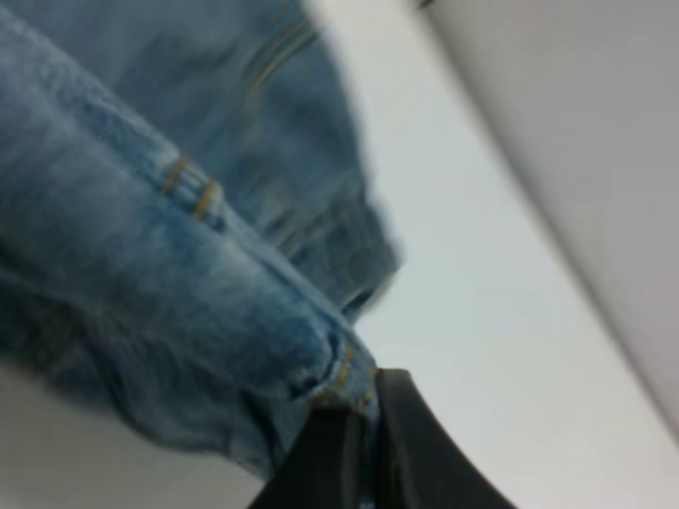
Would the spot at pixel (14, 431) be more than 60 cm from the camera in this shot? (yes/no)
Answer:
no
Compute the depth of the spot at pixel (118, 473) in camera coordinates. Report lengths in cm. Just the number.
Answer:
25.3
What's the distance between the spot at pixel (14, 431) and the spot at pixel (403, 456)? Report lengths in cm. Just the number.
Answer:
19.5
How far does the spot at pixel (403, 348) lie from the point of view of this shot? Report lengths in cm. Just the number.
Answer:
34.8
